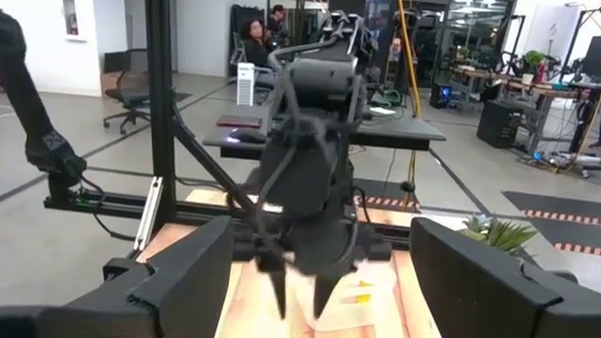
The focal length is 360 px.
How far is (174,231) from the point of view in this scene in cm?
75.6

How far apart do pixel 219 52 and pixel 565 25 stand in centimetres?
484.8

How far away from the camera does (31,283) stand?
177.2 cm

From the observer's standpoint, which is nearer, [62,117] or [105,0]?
[62,117]

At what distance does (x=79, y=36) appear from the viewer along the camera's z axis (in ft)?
16.297

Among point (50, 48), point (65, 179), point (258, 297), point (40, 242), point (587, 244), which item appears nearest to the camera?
point (258, 297)

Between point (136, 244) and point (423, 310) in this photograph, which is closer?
point (423, 310)

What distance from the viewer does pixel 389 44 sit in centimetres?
118.4

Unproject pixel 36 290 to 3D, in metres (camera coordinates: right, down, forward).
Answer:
(-1.304, 0.600, 1.735)

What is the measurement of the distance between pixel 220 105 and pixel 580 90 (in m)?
4.228

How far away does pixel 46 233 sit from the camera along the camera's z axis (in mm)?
2166

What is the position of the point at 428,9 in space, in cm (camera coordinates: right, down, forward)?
(182.9, -227.8, 518.2)

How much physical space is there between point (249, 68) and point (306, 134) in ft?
11.024

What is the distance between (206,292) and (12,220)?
287.8 cm

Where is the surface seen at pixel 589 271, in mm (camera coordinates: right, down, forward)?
(1778, 632, 2253)

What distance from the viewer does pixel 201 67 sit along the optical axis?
18.969ft

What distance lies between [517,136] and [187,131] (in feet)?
16.310

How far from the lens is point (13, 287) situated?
173.8cm

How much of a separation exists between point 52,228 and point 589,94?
495.6 centimetres

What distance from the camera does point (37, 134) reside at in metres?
0.707

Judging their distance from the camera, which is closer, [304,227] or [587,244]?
[304,227]

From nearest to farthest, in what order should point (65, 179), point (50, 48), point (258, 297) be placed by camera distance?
point (258, 297) → point (65, 179) → point (50, 48)

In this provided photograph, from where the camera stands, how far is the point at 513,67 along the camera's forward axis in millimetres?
4892
